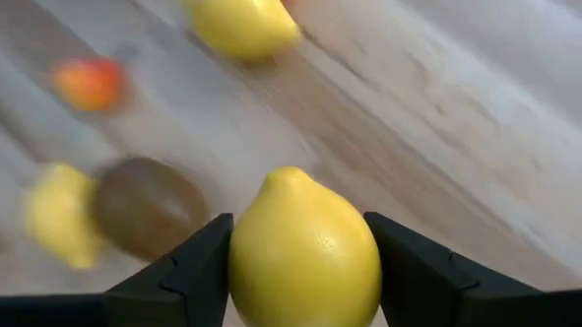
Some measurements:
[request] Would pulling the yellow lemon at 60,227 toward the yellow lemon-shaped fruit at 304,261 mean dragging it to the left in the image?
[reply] No
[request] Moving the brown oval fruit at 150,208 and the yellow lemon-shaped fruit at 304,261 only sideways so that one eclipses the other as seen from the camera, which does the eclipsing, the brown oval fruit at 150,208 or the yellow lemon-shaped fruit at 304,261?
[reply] The yellow lemon-shaped fruit
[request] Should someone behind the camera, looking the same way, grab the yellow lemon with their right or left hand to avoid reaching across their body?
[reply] Left
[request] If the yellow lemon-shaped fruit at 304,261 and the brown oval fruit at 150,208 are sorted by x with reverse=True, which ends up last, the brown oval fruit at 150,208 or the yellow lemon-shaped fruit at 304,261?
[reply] The brown oval fruit
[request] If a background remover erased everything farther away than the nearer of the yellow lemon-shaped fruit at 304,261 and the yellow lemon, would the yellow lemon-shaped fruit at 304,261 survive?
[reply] Yes
